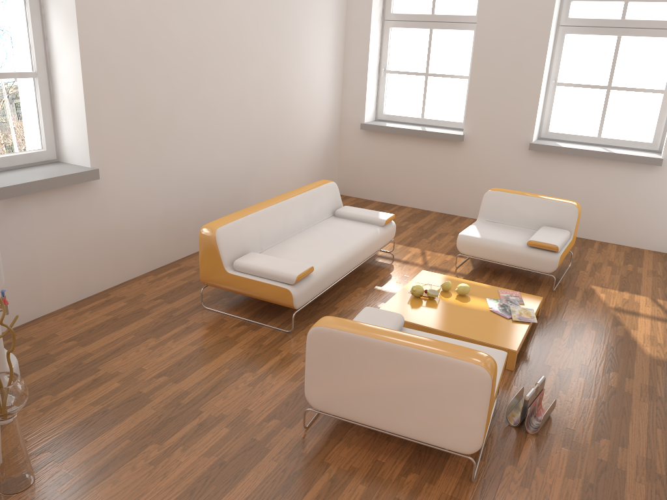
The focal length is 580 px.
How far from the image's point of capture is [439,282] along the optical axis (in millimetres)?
4710

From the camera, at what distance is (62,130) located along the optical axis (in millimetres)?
4297

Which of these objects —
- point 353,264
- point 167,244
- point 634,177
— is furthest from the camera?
point 634,177

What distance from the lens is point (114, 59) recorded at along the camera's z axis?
4258mm

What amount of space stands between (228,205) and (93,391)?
2.84m

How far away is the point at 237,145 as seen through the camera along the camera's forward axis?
227 inches

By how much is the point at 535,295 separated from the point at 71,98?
149 inches

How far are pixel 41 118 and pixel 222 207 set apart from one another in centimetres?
193

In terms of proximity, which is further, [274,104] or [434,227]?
[434,227]

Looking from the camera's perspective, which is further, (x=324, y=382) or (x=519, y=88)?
(x=519, y=88)

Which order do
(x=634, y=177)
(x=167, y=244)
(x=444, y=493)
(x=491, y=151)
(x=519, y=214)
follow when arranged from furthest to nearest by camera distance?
(x=491, y=151), (x=634, y=177), (x=519, y=214), (x=167, y=244), (x=444, y=493)

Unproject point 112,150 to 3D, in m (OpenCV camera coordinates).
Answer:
(-1.69, -0.76, 4.41)

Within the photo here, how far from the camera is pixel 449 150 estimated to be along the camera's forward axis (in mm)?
7028

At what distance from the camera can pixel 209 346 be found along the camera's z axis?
3872 mm

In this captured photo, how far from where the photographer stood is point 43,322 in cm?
406

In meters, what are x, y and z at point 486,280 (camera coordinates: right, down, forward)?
(1.39, 0.27, 5.22)

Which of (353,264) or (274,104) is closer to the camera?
(353,264)

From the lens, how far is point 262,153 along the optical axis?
6.19 m

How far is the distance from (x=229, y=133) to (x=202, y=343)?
2.47 metres

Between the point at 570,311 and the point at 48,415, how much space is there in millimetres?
3812

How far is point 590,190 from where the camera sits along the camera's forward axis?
640 cm

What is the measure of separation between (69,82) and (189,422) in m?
2.61

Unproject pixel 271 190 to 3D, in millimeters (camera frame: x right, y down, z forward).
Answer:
(-692, -670, 6491)
